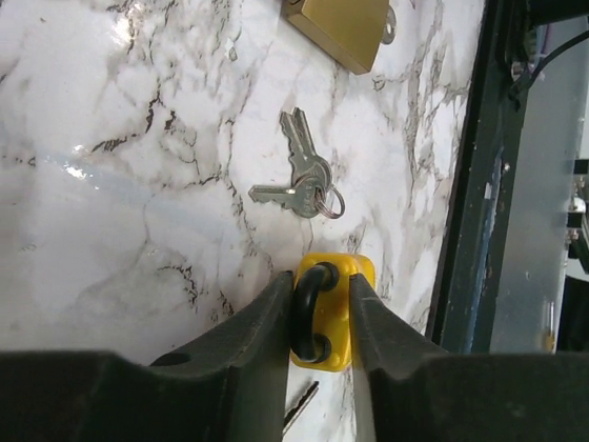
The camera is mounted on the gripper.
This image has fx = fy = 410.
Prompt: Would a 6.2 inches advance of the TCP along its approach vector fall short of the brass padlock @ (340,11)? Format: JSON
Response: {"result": false}

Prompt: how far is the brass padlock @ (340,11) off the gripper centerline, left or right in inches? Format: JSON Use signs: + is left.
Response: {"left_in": -0.3}

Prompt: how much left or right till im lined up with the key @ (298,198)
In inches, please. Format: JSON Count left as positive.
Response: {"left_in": 0.4}

